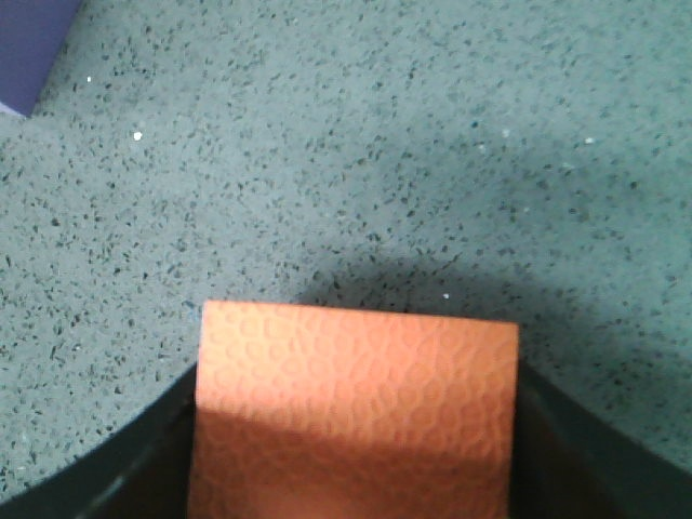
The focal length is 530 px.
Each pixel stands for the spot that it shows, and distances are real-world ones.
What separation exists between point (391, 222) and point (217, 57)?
0.299 ft

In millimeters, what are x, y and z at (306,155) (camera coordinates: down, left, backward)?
(-33, 13, -190)

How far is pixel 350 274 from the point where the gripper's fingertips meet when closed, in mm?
67

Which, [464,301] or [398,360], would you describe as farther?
[464,301]

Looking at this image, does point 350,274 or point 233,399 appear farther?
point 350,274

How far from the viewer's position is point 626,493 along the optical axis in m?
0.063

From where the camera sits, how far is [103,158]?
19.7 cm

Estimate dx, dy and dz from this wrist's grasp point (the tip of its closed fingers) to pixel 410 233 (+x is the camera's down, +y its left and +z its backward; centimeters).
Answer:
(-3.7, -2.0, -6.4)

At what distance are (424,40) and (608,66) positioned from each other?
63 millimetres

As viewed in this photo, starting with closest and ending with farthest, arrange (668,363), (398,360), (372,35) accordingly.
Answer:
(398,360) < (668,363) < (372,35)

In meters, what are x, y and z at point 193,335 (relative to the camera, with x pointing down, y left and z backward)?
(0.030, 0.051, -0.181)

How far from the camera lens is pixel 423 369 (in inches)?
3.36

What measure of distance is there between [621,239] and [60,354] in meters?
0.191

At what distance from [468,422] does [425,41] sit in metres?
0.148

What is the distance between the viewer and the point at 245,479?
0.239ft

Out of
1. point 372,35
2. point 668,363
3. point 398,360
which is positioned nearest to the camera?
point 398,360

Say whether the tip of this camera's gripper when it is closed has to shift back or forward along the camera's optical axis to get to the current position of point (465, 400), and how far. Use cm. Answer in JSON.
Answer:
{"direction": "back", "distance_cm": 2.8}

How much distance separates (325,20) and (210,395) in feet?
0.516

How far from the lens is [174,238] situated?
0.618ft

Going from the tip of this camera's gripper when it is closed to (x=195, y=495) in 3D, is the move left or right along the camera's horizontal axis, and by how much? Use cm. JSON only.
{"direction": "left", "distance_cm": 2.1}

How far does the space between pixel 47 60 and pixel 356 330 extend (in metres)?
0.181

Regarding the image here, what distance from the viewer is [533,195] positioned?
178 millimetres

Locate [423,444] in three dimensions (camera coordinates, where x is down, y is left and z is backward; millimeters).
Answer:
(31, -13, -83)

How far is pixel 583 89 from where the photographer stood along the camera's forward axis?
7.23 inches

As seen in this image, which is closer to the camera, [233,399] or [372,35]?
[233,399]

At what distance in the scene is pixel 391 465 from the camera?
83 millimetres

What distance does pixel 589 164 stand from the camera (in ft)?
0.585
